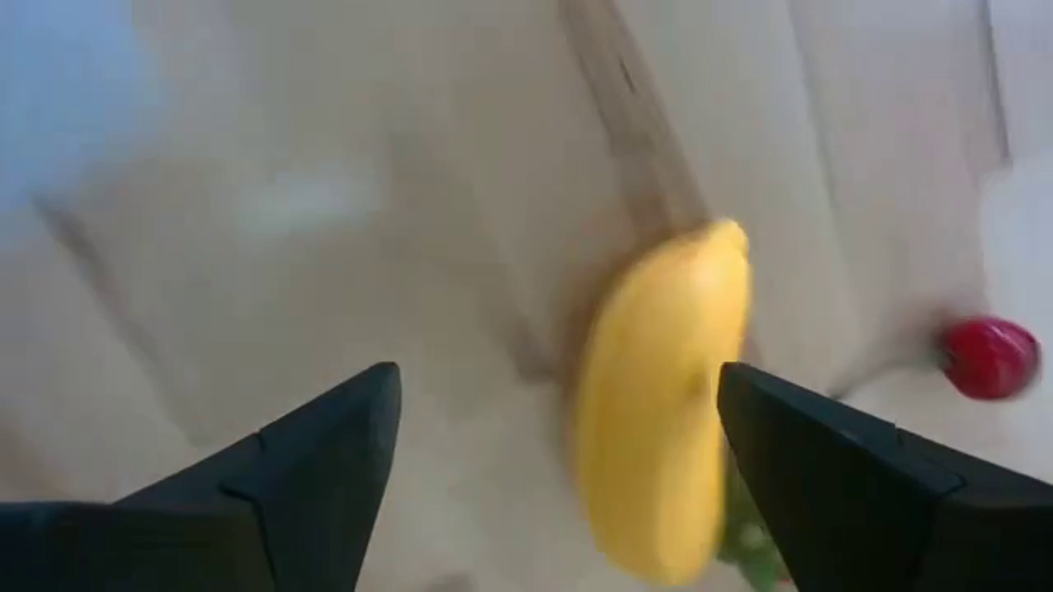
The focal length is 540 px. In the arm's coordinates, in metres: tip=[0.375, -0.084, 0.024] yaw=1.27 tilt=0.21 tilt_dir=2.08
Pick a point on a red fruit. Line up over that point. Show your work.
Red fruit: pixel (992, 352)
Spot straight below the gripper: (548, 344)
Gap right in the image ~ 0.124 m
Gap up in the image ~ -0.004 m
Image right, in the arm's axes = (cos(yaw), sin(yaw)) = (cos(1.27), sin(1.27)) = (0.296, 0.955)
Image up, in the arm's axes = (-sin(yaw), cos(yaw)) = (-0.955, 0.296)
Move = gap right * image right + gap up * image up = 0.124 * (0.296, 0.955) + (-0.004) * (-0.955, 0.296) = (0.041, 0.117) m
New position = tip + move = (0.375, -0.084) + (0.041, 0.117) = (0.416, 0.033) m
Distance to move = sqrt(0.041**2 + 0.117**2) = 0.124 m
Already lined up (within 0.02 m)? 0.124 >= 0.02, so no
